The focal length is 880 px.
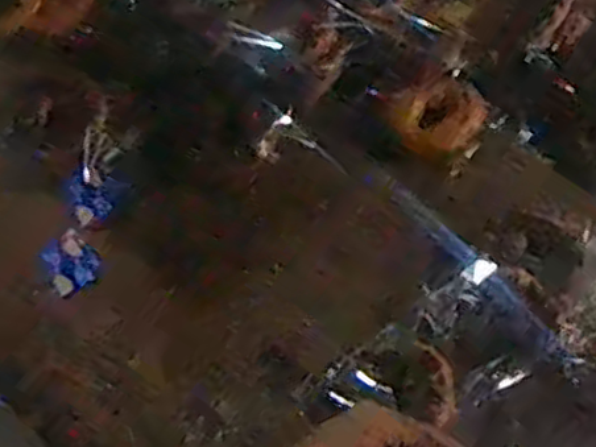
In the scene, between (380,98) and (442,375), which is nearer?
(442,375)

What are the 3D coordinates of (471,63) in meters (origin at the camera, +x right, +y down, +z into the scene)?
(0.159, -0.146, 0.799)

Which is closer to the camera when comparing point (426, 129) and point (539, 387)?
point (539, 387)

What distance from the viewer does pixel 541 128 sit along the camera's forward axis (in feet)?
2.597

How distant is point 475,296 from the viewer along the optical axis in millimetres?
720

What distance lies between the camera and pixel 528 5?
800 mm

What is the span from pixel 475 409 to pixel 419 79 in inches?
11.84

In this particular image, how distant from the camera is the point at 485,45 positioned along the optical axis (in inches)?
31.47

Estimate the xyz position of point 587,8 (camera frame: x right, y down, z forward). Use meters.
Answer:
(0.267, -0.198, 0.797)

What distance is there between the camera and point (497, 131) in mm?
795

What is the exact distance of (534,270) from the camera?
726 mm

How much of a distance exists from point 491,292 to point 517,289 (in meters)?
0.022

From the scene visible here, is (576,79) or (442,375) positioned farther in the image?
(576,79)

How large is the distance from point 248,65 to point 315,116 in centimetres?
7.6

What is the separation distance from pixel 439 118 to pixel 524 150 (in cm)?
8.1

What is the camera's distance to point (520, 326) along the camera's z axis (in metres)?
0.707

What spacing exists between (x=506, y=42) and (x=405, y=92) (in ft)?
0.341

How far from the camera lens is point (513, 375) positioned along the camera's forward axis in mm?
692

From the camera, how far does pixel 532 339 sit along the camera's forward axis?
70.2 cm

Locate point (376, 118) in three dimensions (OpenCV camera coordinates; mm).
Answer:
(72, -97, 801)

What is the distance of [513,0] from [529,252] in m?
0.239
